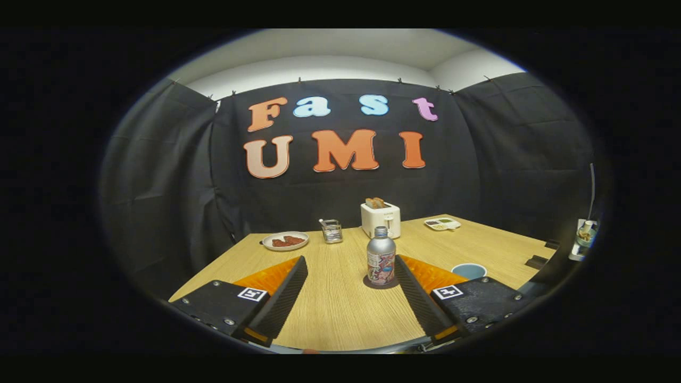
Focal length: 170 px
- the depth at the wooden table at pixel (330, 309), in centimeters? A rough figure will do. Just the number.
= 28
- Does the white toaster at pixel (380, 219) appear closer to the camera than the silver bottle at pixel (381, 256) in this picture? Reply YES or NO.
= NO
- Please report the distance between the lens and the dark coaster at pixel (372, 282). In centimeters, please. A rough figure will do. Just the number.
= 35
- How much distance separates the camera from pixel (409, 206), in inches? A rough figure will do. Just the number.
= 36
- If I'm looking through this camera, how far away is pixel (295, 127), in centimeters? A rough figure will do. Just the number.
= 85
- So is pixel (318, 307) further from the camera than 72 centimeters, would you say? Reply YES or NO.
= NO
